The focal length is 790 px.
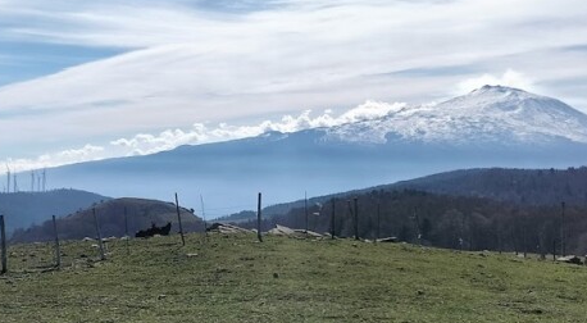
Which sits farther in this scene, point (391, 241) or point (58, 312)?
point (391, 241)

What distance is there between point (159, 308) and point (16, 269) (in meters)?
16.3

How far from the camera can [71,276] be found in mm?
33939

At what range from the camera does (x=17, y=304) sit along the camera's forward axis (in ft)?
88.9

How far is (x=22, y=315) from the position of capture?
24516 millimetres

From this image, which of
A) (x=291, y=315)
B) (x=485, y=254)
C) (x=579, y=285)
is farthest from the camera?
(x=485, y=254)

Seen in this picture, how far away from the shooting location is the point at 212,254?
120 feet

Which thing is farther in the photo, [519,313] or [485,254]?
[485,254]

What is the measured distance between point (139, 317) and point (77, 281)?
32.0 ft

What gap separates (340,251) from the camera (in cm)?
3930

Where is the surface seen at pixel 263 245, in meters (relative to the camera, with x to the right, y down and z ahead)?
(-1.51, 4.23, 40.08)

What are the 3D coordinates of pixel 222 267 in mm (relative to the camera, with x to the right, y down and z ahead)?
(-2944, 4386, 33048)

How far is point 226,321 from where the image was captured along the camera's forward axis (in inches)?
865

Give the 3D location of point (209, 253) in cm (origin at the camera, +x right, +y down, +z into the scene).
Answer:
(-392, 428, 3722)

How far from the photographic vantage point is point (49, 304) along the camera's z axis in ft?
87.7

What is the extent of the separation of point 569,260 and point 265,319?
129ft

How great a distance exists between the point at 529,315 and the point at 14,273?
23536 millimetres

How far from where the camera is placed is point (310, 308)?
2365 centimetres

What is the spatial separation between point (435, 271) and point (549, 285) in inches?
192

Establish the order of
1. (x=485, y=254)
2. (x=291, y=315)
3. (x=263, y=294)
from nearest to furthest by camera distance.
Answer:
(x=291, y=315), (x=263, y=294), (x=485, y=254)

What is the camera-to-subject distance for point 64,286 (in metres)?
30.9

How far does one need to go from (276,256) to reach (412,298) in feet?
33.8

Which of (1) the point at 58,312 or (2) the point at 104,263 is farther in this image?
(2) the point at 104,263
